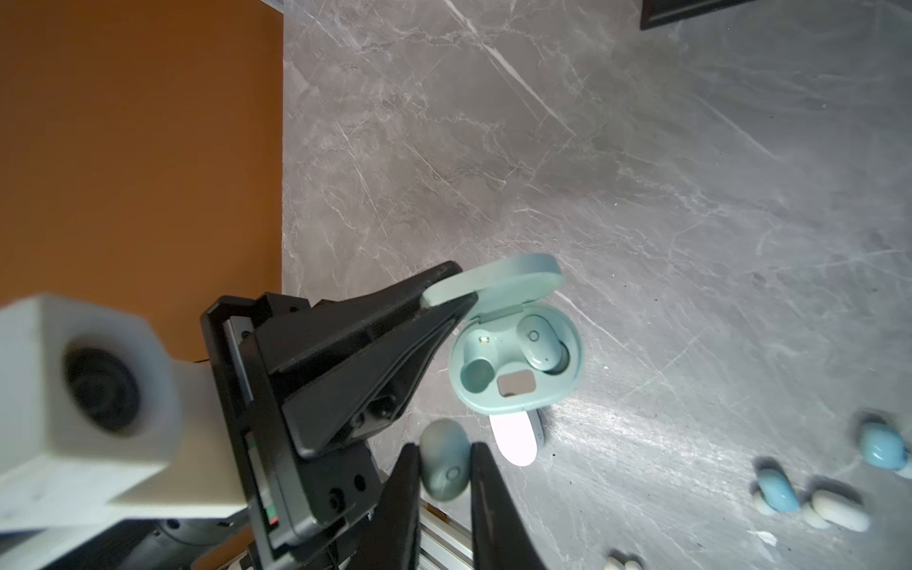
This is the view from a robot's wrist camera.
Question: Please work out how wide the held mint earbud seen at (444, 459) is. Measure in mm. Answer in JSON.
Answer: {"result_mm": 14}

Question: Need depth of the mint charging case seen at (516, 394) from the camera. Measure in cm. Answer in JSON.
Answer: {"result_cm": 13.3}

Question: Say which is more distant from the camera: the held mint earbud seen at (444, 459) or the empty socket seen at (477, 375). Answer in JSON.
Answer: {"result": "empty socket"}

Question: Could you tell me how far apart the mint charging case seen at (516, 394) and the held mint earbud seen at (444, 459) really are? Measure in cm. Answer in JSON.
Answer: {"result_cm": 5.6}

